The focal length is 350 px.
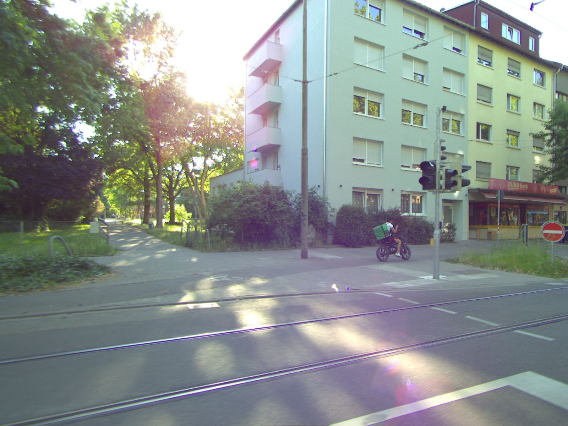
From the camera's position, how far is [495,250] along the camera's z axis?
12851 mm

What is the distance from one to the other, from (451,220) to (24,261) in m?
21.9

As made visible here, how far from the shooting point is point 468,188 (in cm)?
2510

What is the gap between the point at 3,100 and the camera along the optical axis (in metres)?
8.30

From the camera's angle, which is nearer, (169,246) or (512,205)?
(169,246)

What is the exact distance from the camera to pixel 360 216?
59.5 ft

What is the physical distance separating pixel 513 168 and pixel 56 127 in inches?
1446

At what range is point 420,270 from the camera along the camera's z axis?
10324 millimetres

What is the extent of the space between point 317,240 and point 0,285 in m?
12.6

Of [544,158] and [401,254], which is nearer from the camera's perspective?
[401,254]

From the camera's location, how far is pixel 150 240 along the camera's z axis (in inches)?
721

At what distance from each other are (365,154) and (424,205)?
5.77 meters

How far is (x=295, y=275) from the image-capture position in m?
9.22

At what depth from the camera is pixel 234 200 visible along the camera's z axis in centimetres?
1622

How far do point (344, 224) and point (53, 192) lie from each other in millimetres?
17982

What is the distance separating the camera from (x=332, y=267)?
34.6 ft

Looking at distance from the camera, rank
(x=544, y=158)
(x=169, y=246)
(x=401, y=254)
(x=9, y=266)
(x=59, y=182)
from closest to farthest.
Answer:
1. (x=9, y=266)
2. (x=401, y=254)
3. (x=169, y=246)
4. (x=59, y=182)
5. (x=544, y=158)

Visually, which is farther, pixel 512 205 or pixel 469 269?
pixel 512 205

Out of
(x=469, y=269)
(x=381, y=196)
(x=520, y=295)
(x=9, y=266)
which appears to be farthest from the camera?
(x=381, y=196)

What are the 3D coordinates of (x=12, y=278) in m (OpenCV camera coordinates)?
(-5.78, 1.35, 7.69)

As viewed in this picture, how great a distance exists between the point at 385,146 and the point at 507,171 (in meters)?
13.9

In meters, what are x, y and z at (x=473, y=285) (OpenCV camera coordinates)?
(4.42, 1.63, 7.97)

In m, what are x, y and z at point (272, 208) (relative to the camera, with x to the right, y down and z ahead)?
(-0.52, -0.22, 16.71)
